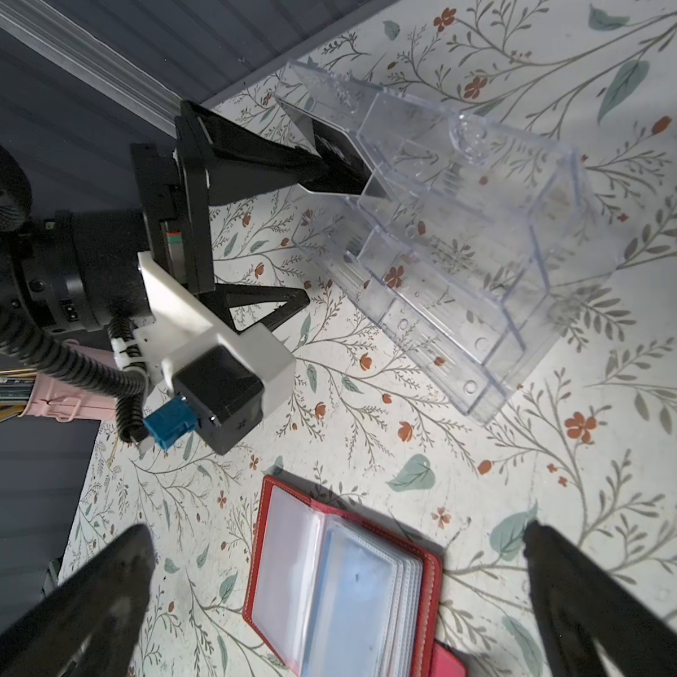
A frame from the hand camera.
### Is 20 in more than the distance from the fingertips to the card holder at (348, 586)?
yes

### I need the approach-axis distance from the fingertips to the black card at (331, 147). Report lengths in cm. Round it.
18 cm

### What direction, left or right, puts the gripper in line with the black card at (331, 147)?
left

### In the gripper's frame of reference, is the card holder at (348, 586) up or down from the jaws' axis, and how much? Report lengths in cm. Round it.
down by 15 cm

